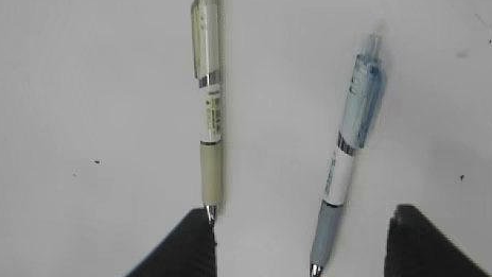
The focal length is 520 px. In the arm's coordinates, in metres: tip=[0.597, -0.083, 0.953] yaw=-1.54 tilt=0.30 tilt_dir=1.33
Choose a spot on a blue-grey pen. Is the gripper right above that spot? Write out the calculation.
Blue-grey pen: at (366, 87)
Spot straight below the gripper: (380, 58)
Gap right in the image ≈ -0.006 m
Gap up in the image ≈ -0.015 m
Image right, in the arm's axes = (cos(yaw), sin(yaw)) = (cos(-1.54), sin(-1.54)) = (0.031, -1.000)
Image up, in the arm's axes = (-sin(yaw), cos(yaw)) = (1.000, 0.031)
Move = gap right · image right + gap up · image up = -0.006 · (0.031, -1.000) + (-0.015) · (1.000, 0.031) = (-0.015, 0.006) m
Goal = tip + move = (0.597, -0.083) + (-0.015, 0.006) = (0.582, -0.077) m
Length of the move = √((-0.015)² + 0.006²) = 0.016 m
Lined up (within 0.02 m)? 0.016 < 0.02, so yes
